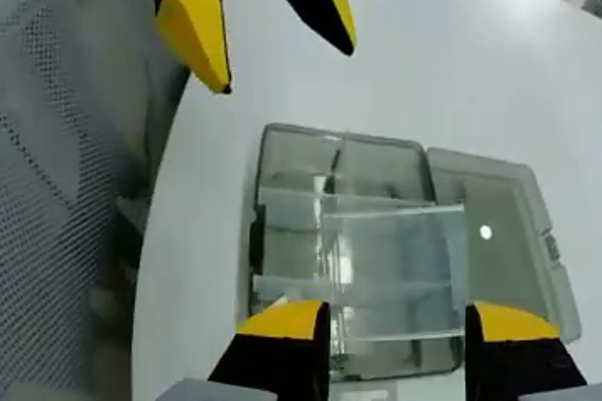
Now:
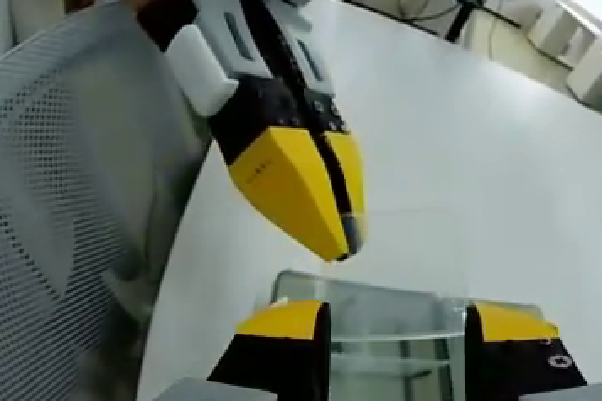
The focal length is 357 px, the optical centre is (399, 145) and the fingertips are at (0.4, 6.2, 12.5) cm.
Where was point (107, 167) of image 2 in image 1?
[104, 72]
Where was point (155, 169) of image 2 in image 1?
[150, 72]
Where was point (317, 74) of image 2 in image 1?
out of view
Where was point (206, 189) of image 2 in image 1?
[197, 84]
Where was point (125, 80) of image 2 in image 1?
out of view
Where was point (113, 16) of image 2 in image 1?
out of view
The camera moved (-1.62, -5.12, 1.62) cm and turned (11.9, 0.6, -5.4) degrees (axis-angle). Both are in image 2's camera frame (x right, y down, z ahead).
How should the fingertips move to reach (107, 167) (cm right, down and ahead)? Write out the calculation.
Same point in image 1: (104, 72)
Lens distortion: too large to triangulate
Depth ≈ 19.0 cm
Right of the camera ≈ -20.7 cm
Down from the camera ≈ 1.6 cm
Offset = (right, down, depth) − fingertips = (-20.7, 1.6, 19.0) − (0.4, 6.2, 12.5) = (-21.1, -4.6, 6.5) cm
Between the fingers? no
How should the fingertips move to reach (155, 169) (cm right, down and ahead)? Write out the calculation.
Same point in image 1: (150, 72)
Lens distortion: too large to triangulate
Depth ≈ 24.4 cm
Right of the camera ≈ -20.0 cm
Down from the camera ≈ 1.9 cm
Offset = (right, down, depth) − fingertips = (-20.0, 1.9, 24.4) − (0.4, 6.2, 12.5) = (-20.4, -4.3, 11.9) cm
Between the fingers? no
